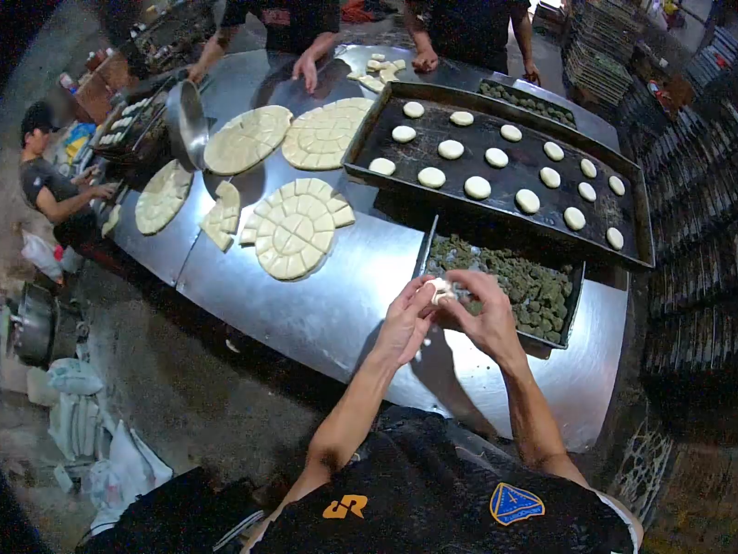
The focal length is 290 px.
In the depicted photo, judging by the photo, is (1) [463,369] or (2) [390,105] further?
(2) [390,105]

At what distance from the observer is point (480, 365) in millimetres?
561

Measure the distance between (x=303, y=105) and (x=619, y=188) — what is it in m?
1.051

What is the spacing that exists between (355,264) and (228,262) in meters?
0.349

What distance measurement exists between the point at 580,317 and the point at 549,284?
12.7 centimetres

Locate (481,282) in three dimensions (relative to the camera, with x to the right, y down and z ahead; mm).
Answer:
(156, 7, 373)

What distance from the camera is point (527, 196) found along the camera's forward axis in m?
0.560

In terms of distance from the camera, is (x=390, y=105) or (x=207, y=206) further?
(x=207, y=206)

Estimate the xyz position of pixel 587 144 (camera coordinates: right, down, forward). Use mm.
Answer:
(668, -425, 620)

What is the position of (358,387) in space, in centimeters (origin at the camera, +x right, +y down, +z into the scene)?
(-1.7, 16.2, 39.7)

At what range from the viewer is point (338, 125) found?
2.605ft

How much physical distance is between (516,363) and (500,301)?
0.090m

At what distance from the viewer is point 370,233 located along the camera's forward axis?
66.9 cm

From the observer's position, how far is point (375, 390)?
40.3cm

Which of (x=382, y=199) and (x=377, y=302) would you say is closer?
(x=377, y=302)

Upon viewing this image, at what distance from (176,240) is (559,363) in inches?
44.77

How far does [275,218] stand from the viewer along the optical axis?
0.707 m

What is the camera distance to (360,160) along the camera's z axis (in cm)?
65.2

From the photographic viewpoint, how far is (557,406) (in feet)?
1.636

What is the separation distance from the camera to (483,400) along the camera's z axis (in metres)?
0.526

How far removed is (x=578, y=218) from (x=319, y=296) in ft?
2.099
